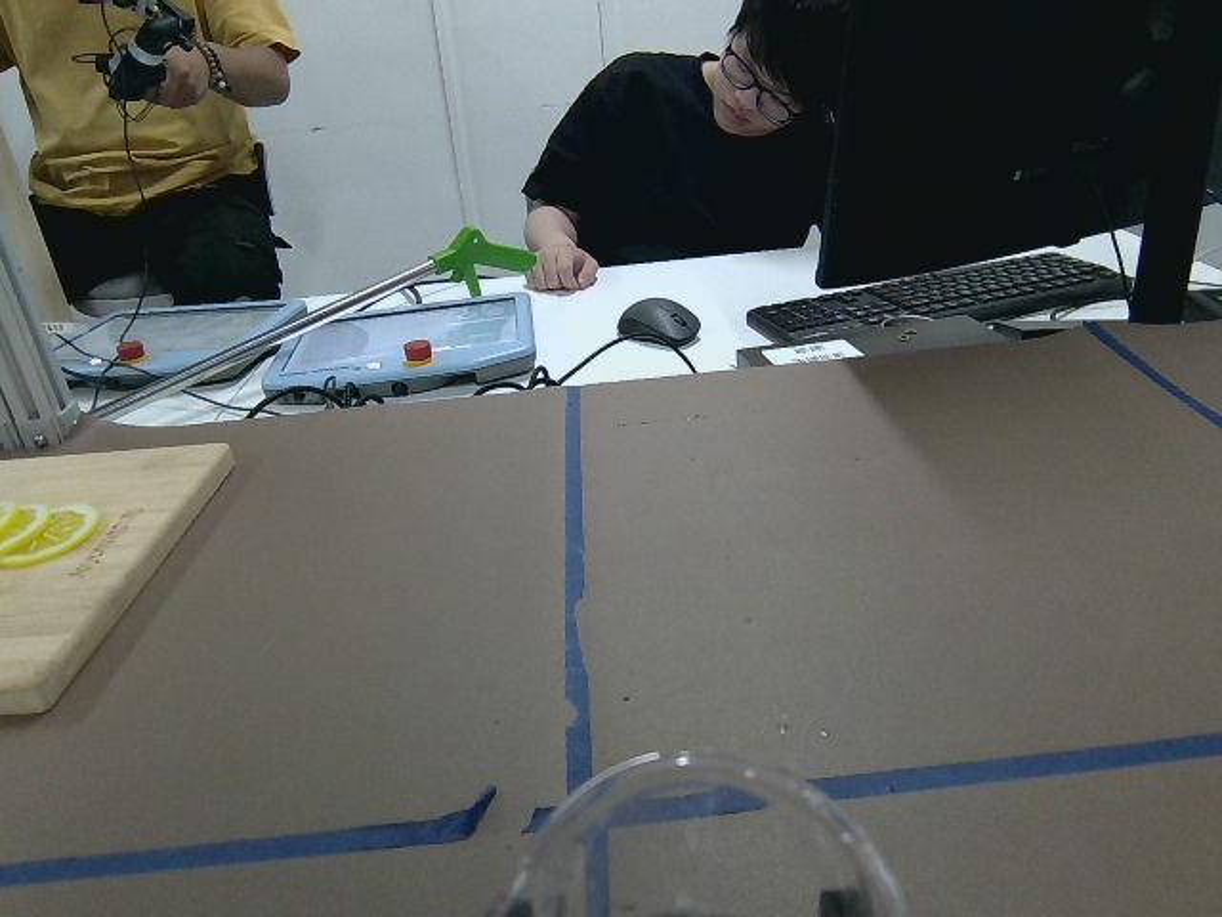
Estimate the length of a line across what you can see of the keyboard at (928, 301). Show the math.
Physical size ≈ 43.9 cm
Endpoints: (756, 330), (1111, 271)
Size in the image = sqrt((1111 - 756)^2 + (330 - 271)^2) = 360 px
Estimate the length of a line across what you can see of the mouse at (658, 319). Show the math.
Physical size ≈ 9.0 cm
Endpoints: (625, 313), (699, 327)
Size in the image = sqrt((699 - 625)^2 + (327 - 313)^2) = 75 px
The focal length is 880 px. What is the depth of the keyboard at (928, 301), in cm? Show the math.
Depth = focal length * physical size / size in the image = 880 * 43.9 / 360 = 107.3 cm
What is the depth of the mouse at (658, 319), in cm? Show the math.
Depth = focal length * physical size / size in the image = 880 * 9.0 / 75 = 105.6 cm
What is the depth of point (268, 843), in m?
0.323
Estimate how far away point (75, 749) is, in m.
0.374
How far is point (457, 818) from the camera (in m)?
0.326
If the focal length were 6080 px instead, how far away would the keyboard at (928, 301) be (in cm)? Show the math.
Depth = focal length * physical size / size in the image = 6080 * 43.9 / 360 = 741.4 cm
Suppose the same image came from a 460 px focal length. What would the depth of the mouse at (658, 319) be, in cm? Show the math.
Depth = focal length * physical size / size in the image = 460 * 9.0 / 75 = 55.2 cm
